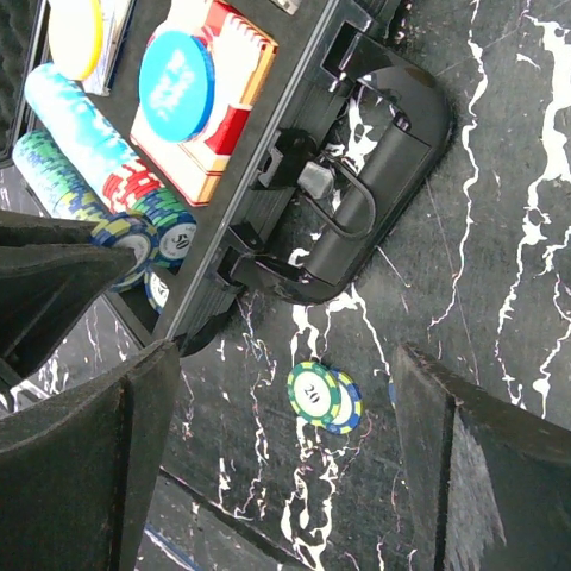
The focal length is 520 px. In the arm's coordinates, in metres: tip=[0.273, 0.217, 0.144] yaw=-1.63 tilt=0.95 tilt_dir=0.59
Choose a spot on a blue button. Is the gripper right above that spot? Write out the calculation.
Blue button: pixel (176, 68)
Spot straight below the gripper: (464, 290)
Error right in the image ≈ -0.108 m
Error up in the image ≈ 0.103 m
Image right, in the arm's axes = (cos(yaw), sin(yaw)) = (cos(-1.63), sin(-1.63)) = (-0.059, -0.998)
Image up, in the arm's axes = (-sin(yaw), cos(yaw)) = (0.998, -0.059)
Move = error right × image right + error up × image up = -0.108 × (-0.059, -0.998) + 0.103 × (0.998, -0.059) = (0.109, 0.102) m
Target = tip + move = (0.273, 0.217) + (0.109, 0.102) = (0.382, 0.319) m
Distance to move = √(0.109² + 0.102²) = 0.149 m
Lined up (within 0.02 m)? 0.149 ≥ 0.02, so no
